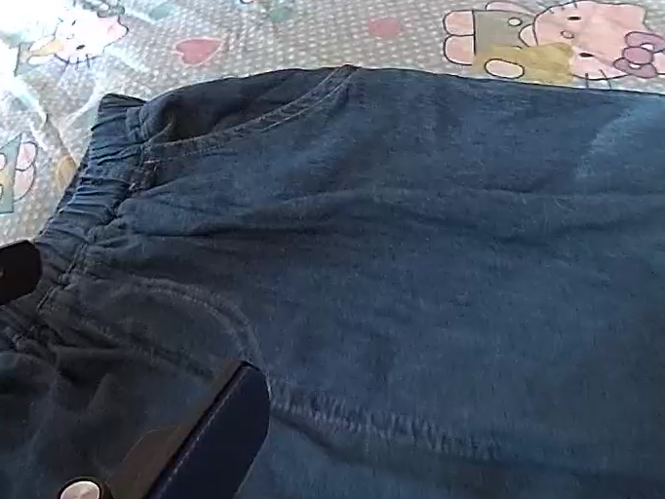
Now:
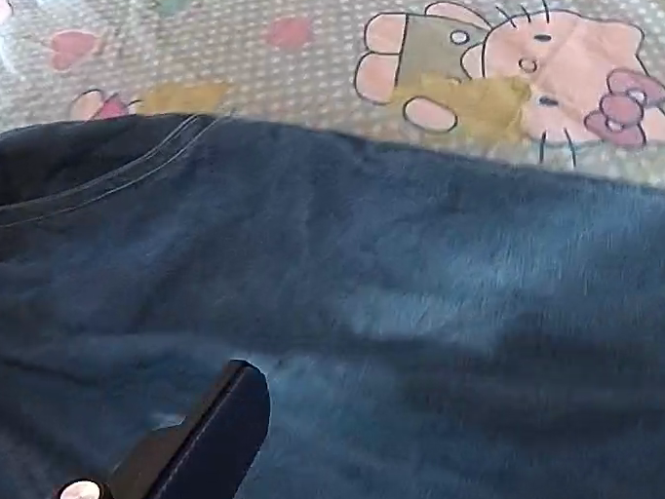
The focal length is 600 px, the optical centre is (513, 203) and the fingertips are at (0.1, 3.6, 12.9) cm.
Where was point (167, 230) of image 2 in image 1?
[325, 145]
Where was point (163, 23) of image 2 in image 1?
[277, 27]
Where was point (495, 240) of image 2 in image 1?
[567, 126]
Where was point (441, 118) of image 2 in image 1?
[512, 69]
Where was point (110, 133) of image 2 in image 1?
[273, 82]
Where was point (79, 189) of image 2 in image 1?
[247, 124]
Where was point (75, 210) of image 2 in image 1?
[245, 138]
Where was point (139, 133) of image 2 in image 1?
[298, 81]
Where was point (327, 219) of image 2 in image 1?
[446, 128]
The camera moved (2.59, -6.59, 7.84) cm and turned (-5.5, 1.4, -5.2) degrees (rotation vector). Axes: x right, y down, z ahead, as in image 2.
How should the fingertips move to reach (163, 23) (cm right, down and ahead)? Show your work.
In image 1: (277, 27)
Lens distortion: too large to triangulate
Depth ≈ 24.0 cm
Right of the camera ≈ -16.6 cm
Down from the camera ≈ -8.5 cm
From the fingertips = (right, down, depth) − fingertips = (-16.6, -8.5, 24.0) − (0.1, 3.6, 12.9) = (-16.7, -12.1, 11.1) cm
Would the fingertips close on that exact spot? no
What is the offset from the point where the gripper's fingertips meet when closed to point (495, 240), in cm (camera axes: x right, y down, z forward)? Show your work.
In image 1: (567, 126)
Lens distortion: small
With the camera's turn undone = (567, 126) rotated by (5.5, -1.4, 5.2) degrees = (563, 72)
Shift in y = 72 − 240 = -168 px
Pixels from centre = 72 − 203 = -131 px
Depth = (focal length × move down − pixels from centre × move ahead) / shift = (600 × (-6.59) − (-131) × 7.84) / (-168) = (-3954 − (-1027.04)) / (-168) = -2926.96 / (-168) = 17.4 cm
Right of the camera = (x − centre x) × depth / focal length = (495 − 513) × 17.4 / 600 = -0.5 cm
Down from the camera = (y − centre y) × depth / focal length = (240 − 203) × 17.4 / 600 = 1.1 cm
From the fingertips = (right, down, depth) − fingertips = (-0.5, 1.1, 17.4) − (0.1, 3.6, 12.9) = (-0.6, -2.5, 4.5) cm
Would the fingertips close on that exact spot? no
